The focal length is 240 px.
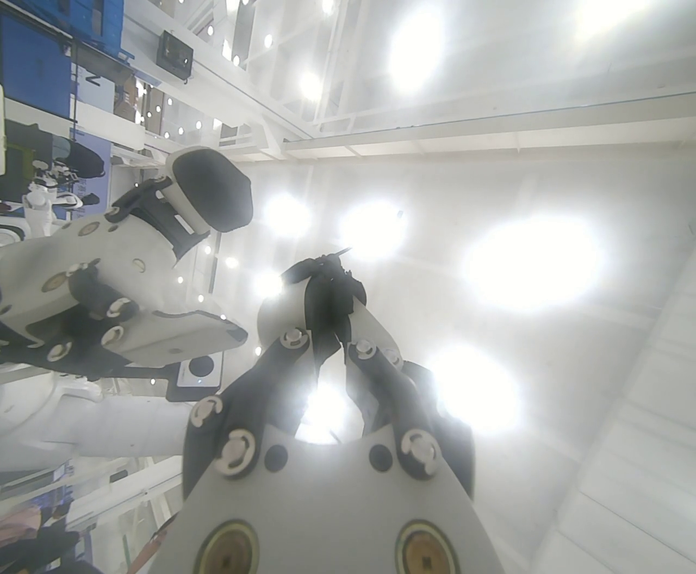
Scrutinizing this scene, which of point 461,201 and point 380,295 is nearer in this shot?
point 461,201

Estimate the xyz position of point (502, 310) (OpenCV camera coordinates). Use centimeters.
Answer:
(244.4, 36.7, 352.5)

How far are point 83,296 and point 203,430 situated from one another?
9.7 cm

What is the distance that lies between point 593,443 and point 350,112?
21.996 ft

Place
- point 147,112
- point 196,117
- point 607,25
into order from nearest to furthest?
point 607,25
point 147,112
point 196,117

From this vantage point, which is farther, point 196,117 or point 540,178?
point 196,117

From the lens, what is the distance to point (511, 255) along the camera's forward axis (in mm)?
3478

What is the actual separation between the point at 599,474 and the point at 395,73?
659.4 centimetres

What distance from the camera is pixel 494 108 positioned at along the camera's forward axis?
11.631 ft

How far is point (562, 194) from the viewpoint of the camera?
315.1cm

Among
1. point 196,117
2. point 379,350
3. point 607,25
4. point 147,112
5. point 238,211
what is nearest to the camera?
point 379,350

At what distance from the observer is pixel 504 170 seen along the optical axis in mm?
3601

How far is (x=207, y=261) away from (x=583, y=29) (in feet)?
25.52

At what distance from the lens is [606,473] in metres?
2.69

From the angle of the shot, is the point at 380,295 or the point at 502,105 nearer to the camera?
the point at 502,105

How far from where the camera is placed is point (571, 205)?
3.08 meters

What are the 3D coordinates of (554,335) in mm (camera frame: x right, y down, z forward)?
(2848, 650, 3135)

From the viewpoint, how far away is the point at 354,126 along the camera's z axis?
17.514ft

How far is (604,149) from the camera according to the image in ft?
9.55

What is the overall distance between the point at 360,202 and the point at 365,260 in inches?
51.80

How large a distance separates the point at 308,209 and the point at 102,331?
6.29 metres

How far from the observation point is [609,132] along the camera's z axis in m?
2.75

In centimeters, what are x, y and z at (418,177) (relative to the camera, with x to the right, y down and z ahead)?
(156.1, -198.9, 448.5)
